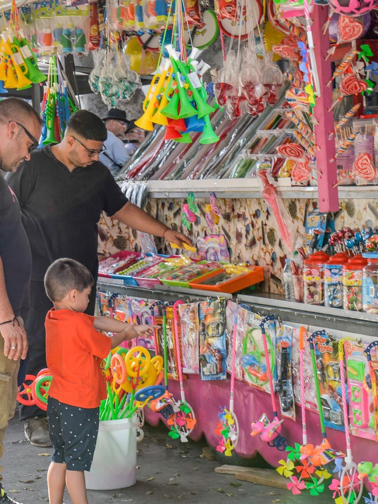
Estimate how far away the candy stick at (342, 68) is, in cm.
366.0
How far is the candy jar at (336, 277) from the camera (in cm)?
377.3
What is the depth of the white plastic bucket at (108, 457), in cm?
406.2
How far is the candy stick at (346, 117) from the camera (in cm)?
382.5
